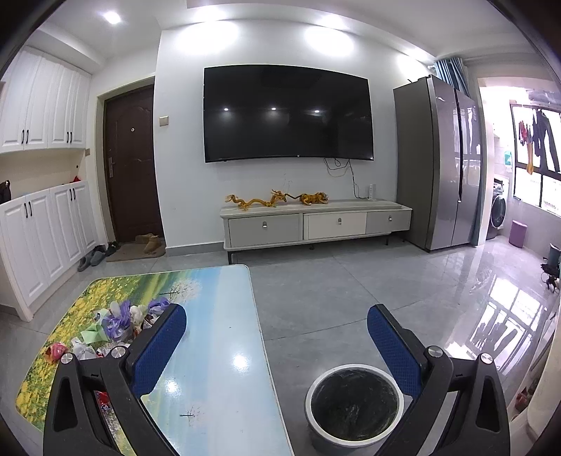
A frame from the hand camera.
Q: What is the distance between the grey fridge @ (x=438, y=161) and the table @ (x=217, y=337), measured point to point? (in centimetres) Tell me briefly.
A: roughly 208.2 cm
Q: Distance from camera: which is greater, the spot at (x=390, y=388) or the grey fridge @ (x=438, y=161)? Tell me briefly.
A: The grey fridge @ (x=438, y=161).
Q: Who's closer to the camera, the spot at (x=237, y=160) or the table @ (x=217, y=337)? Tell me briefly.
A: Looks like the table @ (x=217, y=337).
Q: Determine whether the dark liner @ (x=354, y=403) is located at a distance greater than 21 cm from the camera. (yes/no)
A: yes
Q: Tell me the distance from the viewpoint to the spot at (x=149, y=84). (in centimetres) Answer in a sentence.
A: That's 167.6 cm.
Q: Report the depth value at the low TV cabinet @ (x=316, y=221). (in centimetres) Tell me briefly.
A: Close to 174.5 cm.
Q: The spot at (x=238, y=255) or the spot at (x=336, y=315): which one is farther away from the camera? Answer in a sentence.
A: The spot at (x=238, y=255) is farther.
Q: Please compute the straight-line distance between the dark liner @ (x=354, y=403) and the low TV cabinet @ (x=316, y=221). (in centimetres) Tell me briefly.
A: Approximately 141.7 cm.
